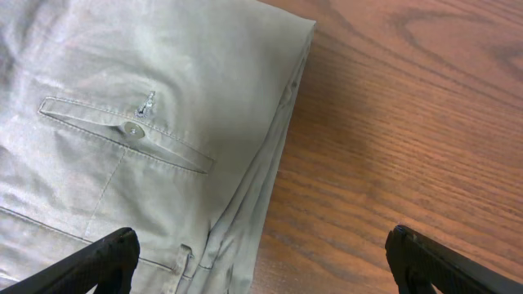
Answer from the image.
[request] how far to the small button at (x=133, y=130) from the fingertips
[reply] My estimate: 14.4cm.
